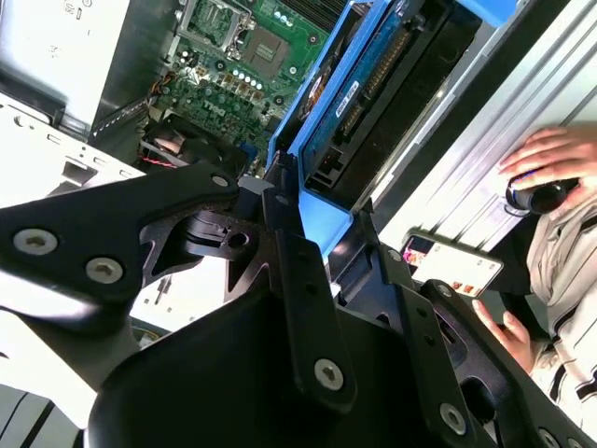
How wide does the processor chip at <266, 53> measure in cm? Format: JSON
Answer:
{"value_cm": 4.1}
